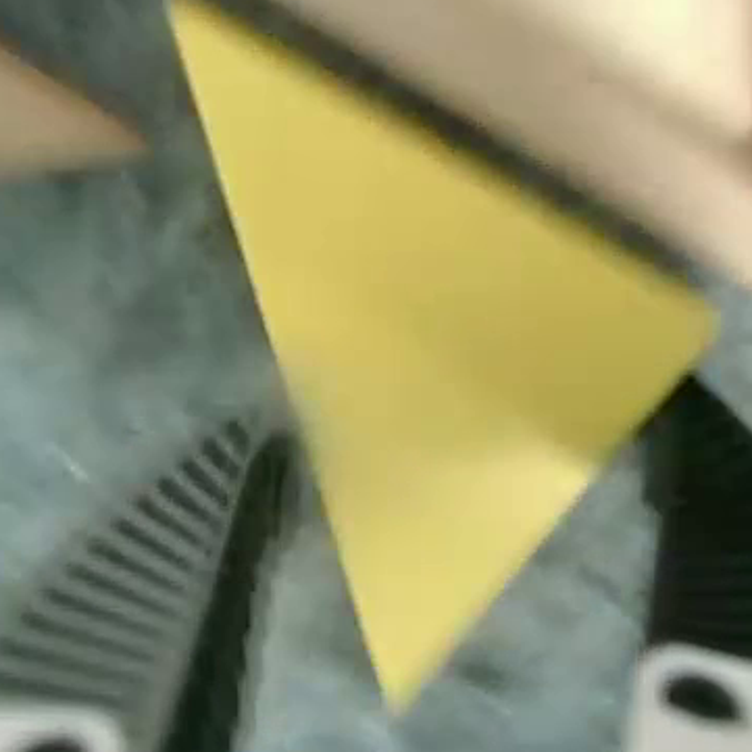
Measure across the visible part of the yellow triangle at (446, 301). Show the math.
Physical size ≈ 4.1 cm
Edge pixels: (278, 355), (615, 248)
Size in pixels = √((615 - 278)² + (355 - 248)²) = 354 px
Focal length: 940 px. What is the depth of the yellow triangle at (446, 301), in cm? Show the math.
Depth = focal length · physical size / size in pixels = 940 · 4.1 / 354 = 10.9 cm
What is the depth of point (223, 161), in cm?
10.2
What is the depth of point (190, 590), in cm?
8.9
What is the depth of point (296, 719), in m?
0.14
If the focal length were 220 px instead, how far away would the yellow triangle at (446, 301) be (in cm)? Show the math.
Depth = focal length · physical size / size in pixels = 220 · 4.1 / 354 = 2.5 cm
